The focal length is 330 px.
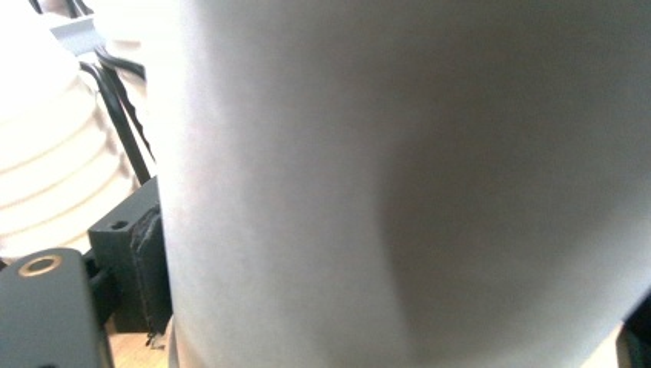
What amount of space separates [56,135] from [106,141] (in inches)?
1.01

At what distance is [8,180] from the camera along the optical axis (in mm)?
133

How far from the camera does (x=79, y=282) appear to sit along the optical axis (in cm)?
6.5

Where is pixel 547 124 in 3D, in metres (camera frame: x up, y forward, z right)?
(0.009, 0.049, 0.033)

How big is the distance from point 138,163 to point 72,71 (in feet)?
0.17

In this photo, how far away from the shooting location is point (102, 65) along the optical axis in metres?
0.17

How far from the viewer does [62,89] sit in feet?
0.47

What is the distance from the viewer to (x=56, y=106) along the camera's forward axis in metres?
0.14

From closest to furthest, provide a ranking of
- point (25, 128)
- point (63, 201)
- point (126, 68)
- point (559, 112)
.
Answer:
point (559, 112), point (25, 128), point (63, 201), point (126, 68)

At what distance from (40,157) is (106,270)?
10.3cm

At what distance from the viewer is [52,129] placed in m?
0.14

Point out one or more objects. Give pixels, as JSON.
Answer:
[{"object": "cup", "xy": [399, 184]}]

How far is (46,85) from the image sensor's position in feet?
0.45

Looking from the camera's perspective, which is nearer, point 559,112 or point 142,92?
point 559,112

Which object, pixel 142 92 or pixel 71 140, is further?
pixel 142 92

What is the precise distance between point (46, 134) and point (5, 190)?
0.091 ft

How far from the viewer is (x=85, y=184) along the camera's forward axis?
157mm

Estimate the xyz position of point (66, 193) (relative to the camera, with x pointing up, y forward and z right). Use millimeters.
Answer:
(-4, 151, -118)
